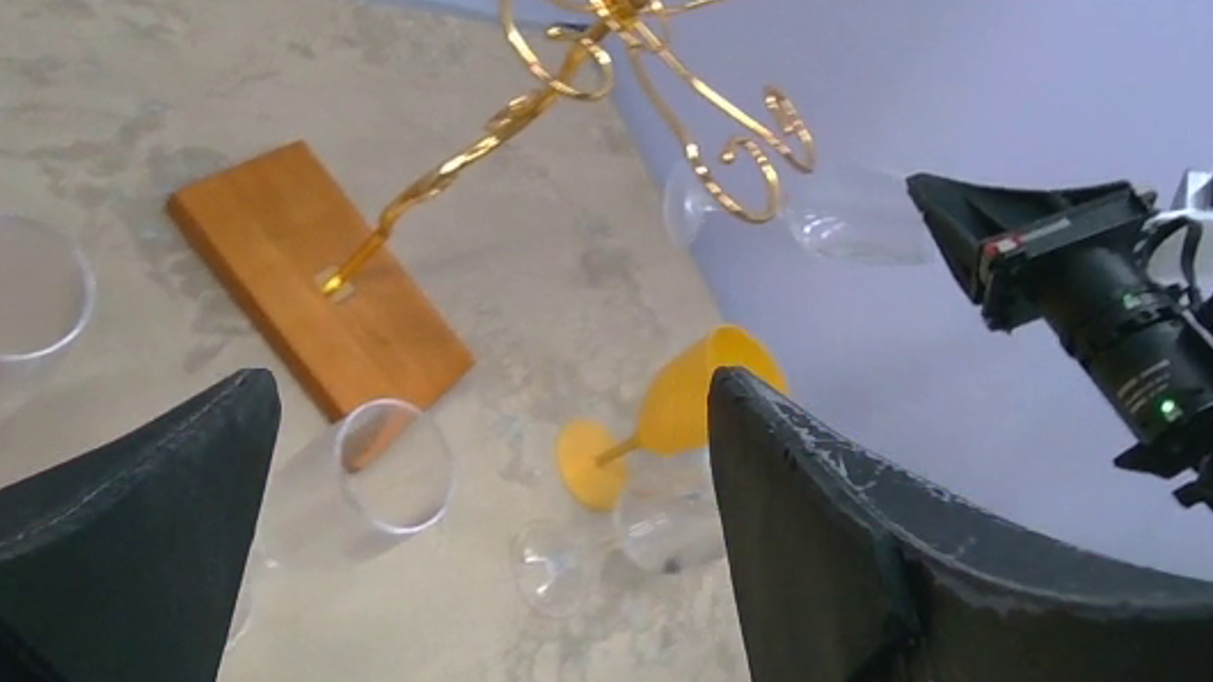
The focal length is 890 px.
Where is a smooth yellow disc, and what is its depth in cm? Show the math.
Position in the image: (598, 486)
Opposite edges: (592, 422), (592, 509)
Span in pixels = 509 - 422 = 87 px
Real span ≈ 7.1 cm
Depth = focal length · real span / span in pixels = 890 · 7.1 / 87 = 72.6 cm
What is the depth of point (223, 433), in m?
0.120
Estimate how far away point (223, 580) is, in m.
0.121
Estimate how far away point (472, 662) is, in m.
0.557
